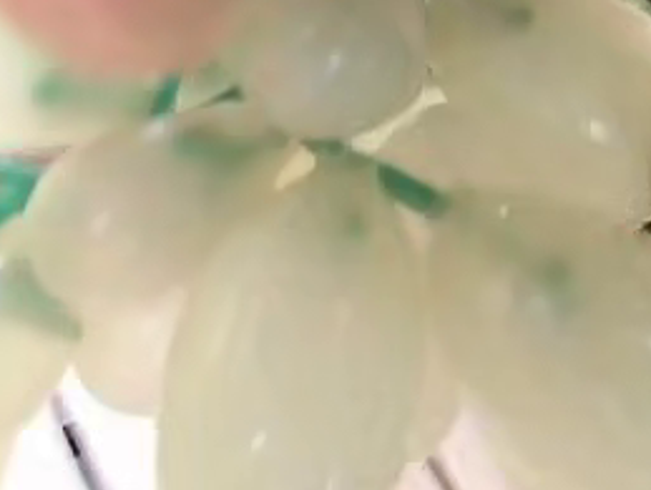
Query: I want to know how far the surface at column 262, row 453 is from the camera. (in mm) Digits only.
Result: 83
Query: What's the depth to the surface at column 8, row 265, in mm? Digits only.
Result: 89
Query: Find the distance between the surface at column 46, row 295 and the camera. (in mm) Digits only.
Result: 87
